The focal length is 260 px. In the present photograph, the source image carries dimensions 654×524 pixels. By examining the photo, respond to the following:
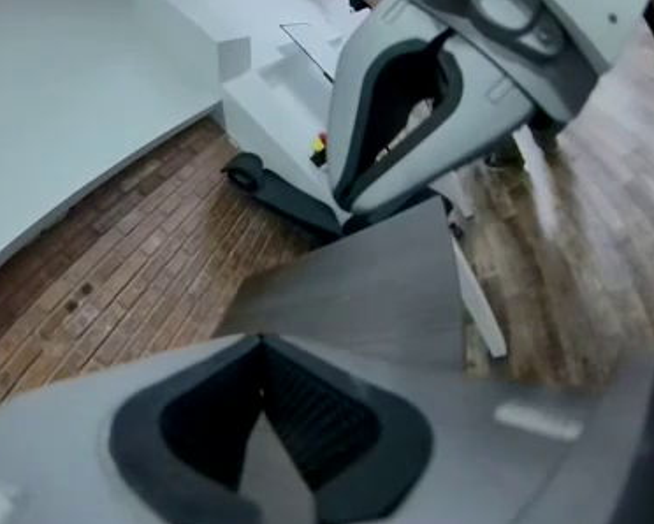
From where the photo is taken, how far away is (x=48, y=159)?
461 millimetres

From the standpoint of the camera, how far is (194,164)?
1.049 m

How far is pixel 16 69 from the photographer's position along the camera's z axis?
340 millimetres

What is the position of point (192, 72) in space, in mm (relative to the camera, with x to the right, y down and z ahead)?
(-642, -963, 1007)

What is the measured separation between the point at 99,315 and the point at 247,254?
669mm

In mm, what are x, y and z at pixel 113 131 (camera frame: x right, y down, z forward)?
(-731, -445, 647)

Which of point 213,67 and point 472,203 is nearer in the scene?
point 213,67

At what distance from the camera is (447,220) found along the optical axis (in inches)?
23.43

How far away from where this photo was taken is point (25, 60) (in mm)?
361

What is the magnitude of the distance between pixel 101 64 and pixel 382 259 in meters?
1.287

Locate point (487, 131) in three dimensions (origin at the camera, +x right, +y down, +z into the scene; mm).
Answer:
(71, -51, 103)

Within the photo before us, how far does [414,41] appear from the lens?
0.330ft

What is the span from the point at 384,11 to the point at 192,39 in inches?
54.22

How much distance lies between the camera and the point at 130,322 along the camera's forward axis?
0.709m

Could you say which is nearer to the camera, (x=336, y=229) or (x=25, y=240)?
(x=25, y=240)

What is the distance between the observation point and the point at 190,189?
1.005m

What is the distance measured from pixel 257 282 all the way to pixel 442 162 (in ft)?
3.163

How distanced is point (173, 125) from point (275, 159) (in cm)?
59.3

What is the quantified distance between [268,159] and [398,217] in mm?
910

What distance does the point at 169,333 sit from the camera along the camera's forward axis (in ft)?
2.655

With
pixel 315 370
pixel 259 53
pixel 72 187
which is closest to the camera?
pixel 315 370

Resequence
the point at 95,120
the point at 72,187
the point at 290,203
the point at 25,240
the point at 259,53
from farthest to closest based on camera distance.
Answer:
the point at 259,53, the point at 290,203, the point at 95,120, the point at 72,187, the point at 25,240

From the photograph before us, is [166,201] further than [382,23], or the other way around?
[166,201]
